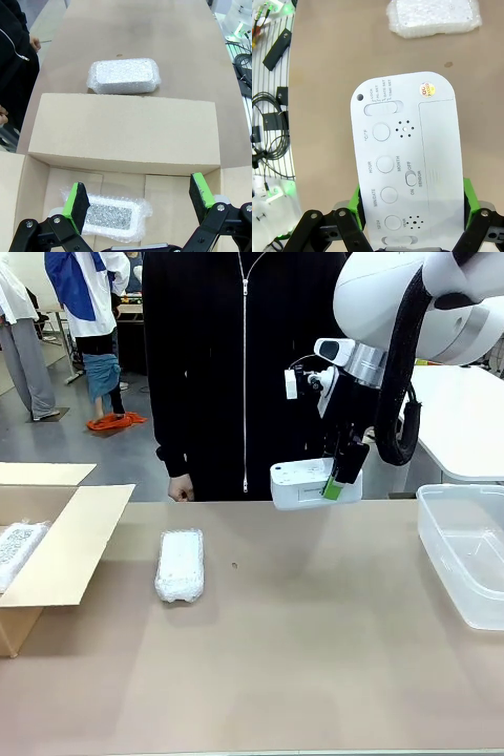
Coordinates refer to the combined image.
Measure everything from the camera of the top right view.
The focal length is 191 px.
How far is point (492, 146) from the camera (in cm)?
35.4
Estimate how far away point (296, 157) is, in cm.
39.0
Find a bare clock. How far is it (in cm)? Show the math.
Position in the image: (406, 157)
Endpoints: (356, 169), (462, 158)
Size in pixels = √((462 - 356)² + (169 - 158)²) = 107 px
True size ≈ 6.4 cm
Distance = focal length × true size / size in pixels = 191 × 6.4 / 107 = 11.4 cm
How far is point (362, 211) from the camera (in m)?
0.112
